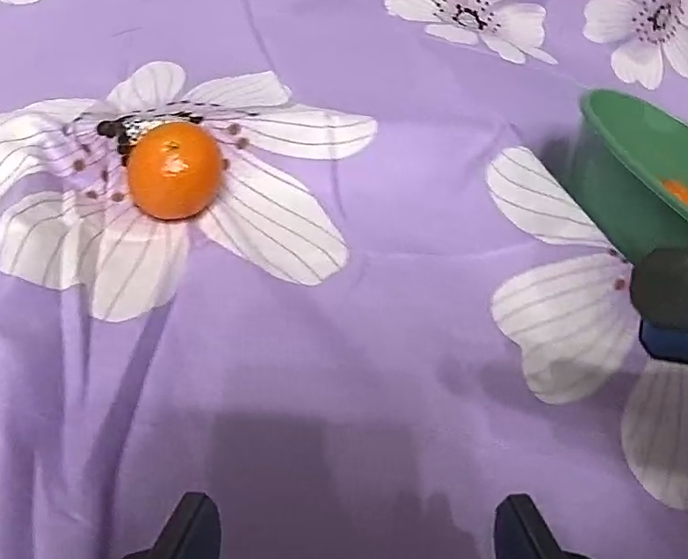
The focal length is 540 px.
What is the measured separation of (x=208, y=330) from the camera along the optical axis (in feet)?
0.67

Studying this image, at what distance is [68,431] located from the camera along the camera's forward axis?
15.3 cm

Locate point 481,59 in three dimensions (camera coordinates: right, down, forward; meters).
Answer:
(0.135, -0.229, 0.507)

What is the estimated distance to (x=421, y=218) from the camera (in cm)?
28.3

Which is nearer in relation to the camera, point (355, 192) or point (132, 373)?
point (132, 373)

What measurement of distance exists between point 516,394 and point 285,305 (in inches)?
4.09

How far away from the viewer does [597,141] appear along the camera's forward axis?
0.887 ft

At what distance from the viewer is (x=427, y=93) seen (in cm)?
39.5

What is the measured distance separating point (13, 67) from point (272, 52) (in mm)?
205

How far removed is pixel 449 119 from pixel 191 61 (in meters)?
0.19

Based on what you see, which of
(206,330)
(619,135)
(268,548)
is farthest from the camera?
(619,135)

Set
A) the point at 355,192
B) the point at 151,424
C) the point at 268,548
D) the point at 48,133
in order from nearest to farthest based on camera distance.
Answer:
the point at 268,548 < the point at 151,424 < the point at 48,133 < the point at 355,192

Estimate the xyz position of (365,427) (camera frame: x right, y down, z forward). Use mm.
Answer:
(8, 53, 188)

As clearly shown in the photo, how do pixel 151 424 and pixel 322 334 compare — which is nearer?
pixel 151 424

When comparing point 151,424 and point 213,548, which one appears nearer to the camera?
point 213,548

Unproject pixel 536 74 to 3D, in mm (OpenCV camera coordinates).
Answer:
(205, -231, 535)

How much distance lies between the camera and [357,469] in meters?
0.17

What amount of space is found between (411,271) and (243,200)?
3.56 inches

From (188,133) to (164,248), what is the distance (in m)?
0.05

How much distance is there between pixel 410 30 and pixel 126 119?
1.235 ft

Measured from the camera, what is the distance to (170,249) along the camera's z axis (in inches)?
9.09

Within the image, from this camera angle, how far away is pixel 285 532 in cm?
15.2

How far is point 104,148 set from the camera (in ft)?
0.79
